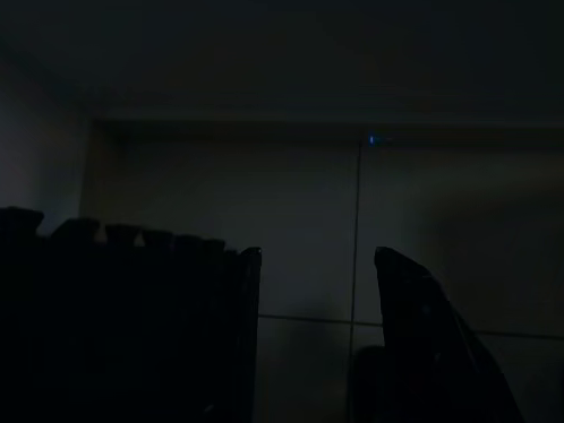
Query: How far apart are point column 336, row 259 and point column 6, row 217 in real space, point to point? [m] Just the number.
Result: 0.427
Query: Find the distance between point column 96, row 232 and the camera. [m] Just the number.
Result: 0.464
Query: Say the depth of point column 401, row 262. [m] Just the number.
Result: 0.095
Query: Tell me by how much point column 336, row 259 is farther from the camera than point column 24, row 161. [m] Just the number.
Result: 0.129
